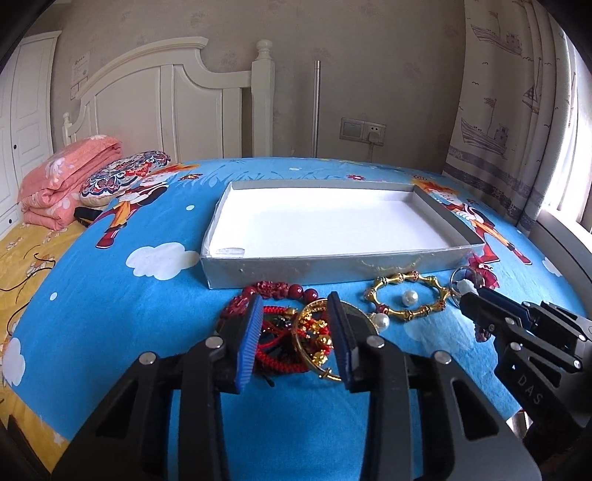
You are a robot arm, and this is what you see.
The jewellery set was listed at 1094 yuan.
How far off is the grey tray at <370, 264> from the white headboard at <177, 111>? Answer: about 40.1 inches
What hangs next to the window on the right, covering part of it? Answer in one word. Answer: Curtain
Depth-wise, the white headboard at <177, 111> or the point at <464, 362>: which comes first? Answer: the point at <464, 362>
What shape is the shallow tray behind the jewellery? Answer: It is rectangular.
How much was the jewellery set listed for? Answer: 1094 yuan
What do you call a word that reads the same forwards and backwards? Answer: It is called a palindrome.
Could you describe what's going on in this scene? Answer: Black robotic gripper fingers reach toward a pile of red beaded and gold jewellery on a bright blue cloth with cartoon prints. An empty shallow tray with a white inside sits just behind the jewellery. In the background are a white headboard, folded pink bedding and a patterned curtain by a window.
